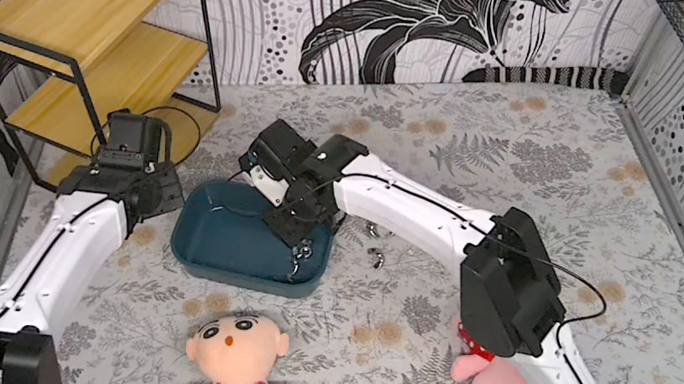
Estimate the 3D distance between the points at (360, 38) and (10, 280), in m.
0.838
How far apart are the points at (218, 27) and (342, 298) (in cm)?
55.6
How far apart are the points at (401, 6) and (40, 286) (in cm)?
82.8
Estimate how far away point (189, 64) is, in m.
1.042
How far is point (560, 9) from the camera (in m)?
1.138
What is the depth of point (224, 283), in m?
0.952
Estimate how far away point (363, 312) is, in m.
0.935
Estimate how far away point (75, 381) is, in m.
0.873
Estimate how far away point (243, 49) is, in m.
1.211
